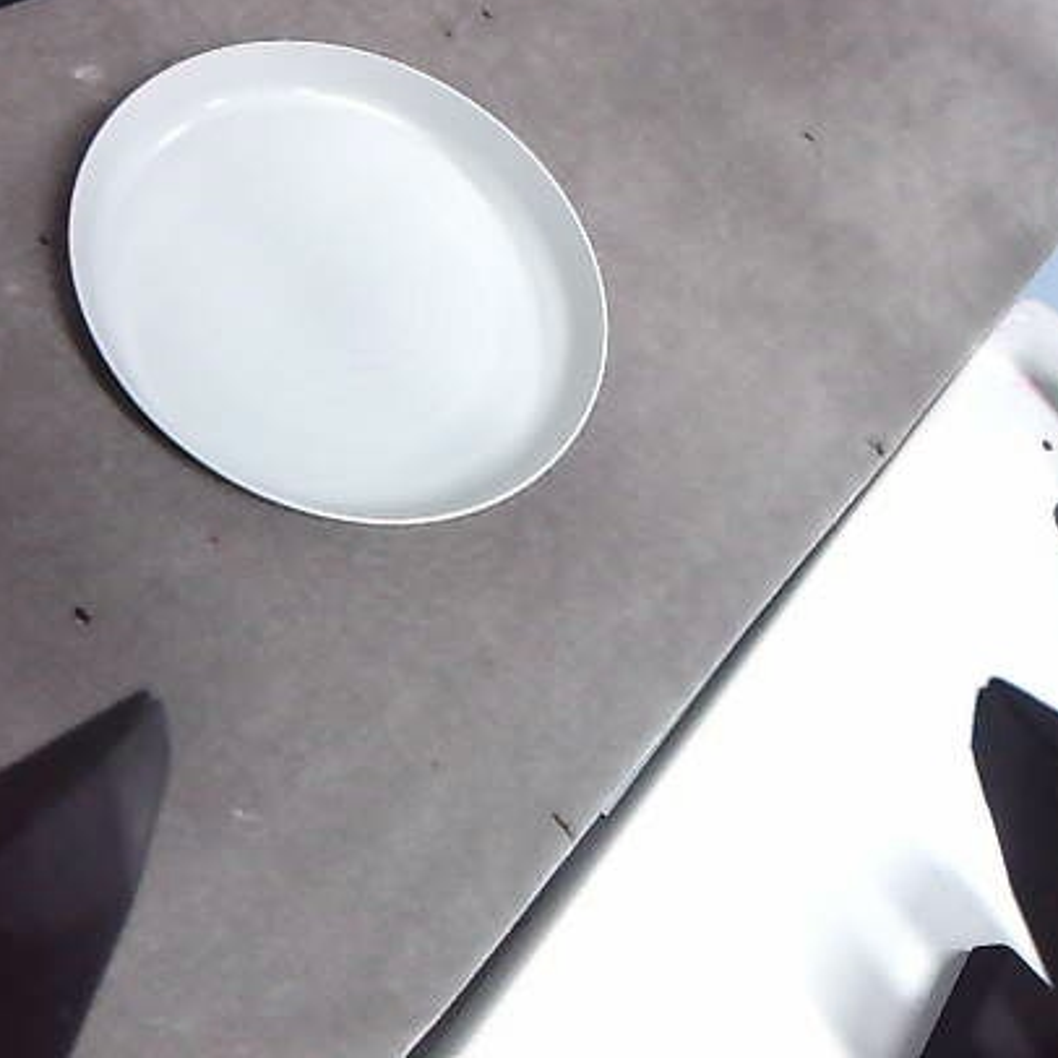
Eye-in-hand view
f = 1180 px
[request] Can the hand, opened 0.3 m, get around the plate? Answer yes or no.
[reply] yes
[request] Where along the depth axis is the plate, counting from the camera, in meters? Reply in plain English.
[reply] I'd say 0.42 m.
